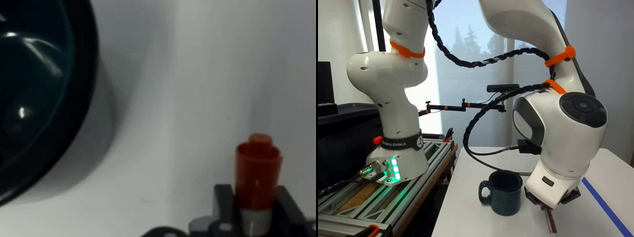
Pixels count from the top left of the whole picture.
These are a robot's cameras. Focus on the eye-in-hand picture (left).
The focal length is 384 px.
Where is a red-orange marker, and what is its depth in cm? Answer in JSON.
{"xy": [258, 177], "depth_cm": 14.8}
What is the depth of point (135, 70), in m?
0.218
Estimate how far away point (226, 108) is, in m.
0.220
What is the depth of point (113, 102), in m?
0.215
